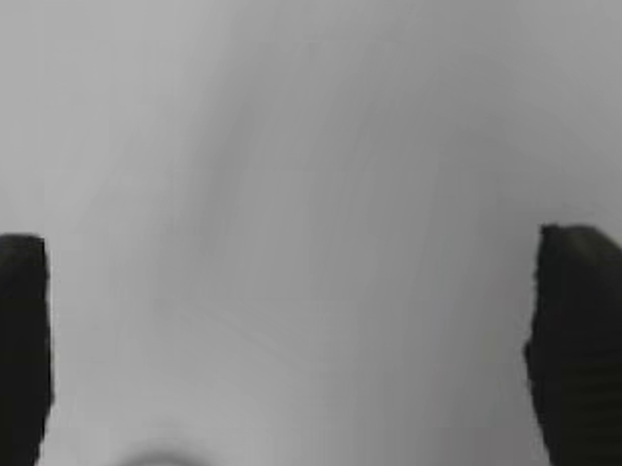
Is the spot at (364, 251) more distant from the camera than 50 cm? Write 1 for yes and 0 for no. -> 0
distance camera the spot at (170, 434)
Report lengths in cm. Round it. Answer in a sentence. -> It's about 26 cm away.
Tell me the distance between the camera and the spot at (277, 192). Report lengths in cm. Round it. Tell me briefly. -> Roughly 26 cm.
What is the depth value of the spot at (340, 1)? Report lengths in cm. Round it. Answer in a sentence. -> The camera is 27 cm from the spot at (340, 1).
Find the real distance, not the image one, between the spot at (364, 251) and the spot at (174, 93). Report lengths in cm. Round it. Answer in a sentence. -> It comes to 7 cm.
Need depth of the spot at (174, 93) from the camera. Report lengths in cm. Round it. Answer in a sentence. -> It's roughly 26 cm from the lens.
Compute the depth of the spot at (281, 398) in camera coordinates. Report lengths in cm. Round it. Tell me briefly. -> 26 cm.
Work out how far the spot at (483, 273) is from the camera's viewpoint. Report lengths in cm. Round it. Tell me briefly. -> 26 cm, roughly.
